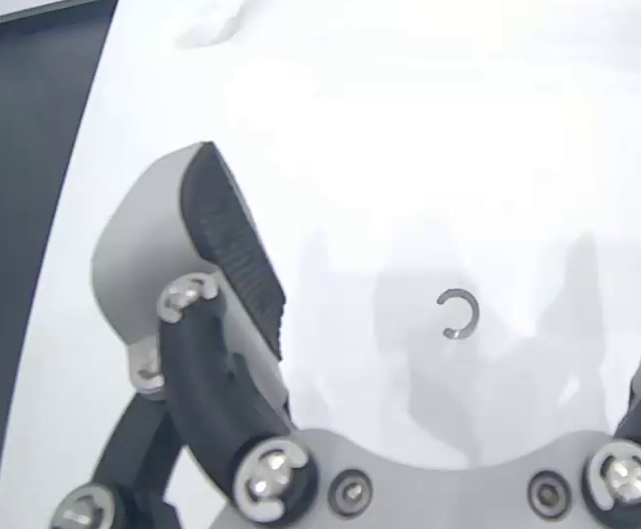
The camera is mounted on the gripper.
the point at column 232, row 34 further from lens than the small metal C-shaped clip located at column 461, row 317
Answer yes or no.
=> yes
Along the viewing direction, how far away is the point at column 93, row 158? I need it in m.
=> about 0.275 meters
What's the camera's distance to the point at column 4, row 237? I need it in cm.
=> about 58.8 centimeters
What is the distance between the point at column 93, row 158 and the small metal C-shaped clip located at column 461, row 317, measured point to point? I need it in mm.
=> about 208 millimeters
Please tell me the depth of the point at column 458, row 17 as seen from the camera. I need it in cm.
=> about 21.9 centimeters
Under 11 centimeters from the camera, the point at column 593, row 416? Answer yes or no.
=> no
